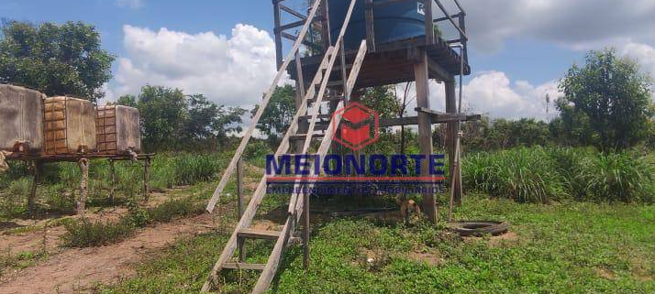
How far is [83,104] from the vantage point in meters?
9.46

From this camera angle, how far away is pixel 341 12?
310 inches

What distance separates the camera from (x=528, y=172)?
995 cm

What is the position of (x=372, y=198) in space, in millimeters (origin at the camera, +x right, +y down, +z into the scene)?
(1014, 1131, 9410)

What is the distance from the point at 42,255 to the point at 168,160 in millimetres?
11664

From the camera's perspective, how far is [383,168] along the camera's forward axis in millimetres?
10883

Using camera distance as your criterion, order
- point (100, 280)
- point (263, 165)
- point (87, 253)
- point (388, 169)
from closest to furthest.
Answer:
point (100, 280), point (87, 253), point (388, 169), point (263, 165)

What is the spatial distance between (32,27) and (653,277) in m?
20.0

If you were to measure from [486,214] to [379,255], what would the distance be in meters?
3.86

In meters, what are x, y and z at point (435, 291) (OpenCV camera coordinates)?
(1.07, 1.42, 4.23)

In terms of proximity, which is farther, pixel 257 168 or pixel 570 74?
pixel 257 168

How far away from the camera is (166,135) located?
2687cm

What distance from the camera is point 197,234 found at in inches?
288

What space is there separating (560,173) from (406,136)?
25.1 feet

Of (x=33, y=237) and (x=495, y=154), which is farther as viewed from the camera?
(x=495, y=154)

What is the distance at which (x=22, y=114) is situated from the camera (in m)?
7.91

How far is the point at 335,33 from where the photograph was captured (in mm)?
8016

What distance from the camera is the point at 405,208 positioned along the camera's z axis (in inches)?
300

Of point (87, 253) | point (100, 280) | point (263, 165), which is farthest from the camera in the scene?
point (263, 165)

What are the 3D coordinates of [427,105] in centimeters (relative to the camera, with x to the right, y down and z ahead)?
(179, -75, 745)

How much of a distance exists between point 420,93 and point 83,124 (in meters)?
7.51

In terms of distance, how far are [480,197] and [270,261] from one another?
23.0 feet

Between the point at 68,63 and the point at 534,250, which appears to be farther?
the point at 68,63
